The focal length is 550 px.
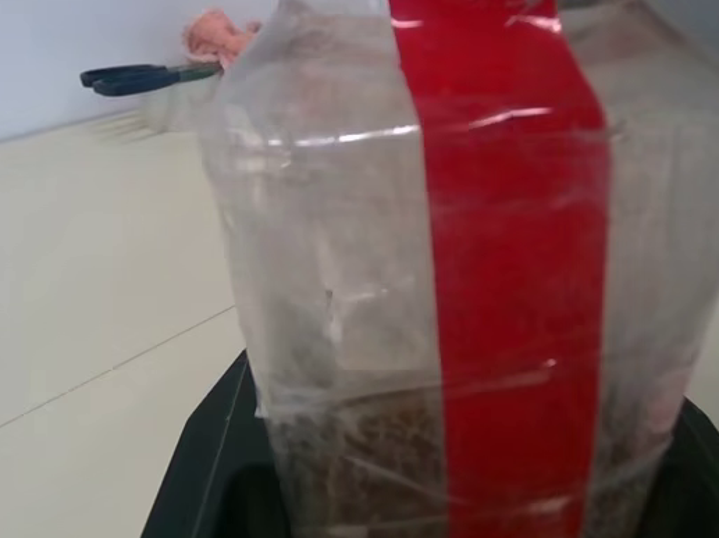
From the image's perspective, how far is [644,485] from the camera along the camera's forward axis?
0.07 metres

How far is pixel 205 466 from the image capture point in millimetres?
62

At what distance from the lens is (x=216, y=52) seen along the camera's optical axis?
0.58 meters

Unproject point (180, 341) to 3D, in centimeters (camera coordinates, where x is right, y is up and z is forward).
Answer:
(-8.9, -3.6, 27.9)

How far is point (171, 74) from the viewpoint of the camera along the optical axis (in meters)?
0.55

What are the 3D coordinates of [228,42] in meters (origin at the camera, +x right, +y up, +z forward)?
(-0.133, 0.233, 0.566)

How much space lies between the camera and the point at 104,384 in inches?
10.08

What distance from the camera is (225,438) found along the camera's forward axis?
6.5 centimetres

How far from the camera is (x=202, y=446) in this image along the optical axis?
64 mm

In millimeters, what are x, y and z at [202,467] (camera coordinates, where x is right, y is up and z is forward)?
(-17, -22, 62)

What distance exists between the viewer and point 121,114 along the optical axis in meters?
0.63

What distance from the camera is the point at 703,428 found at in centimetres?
6.6
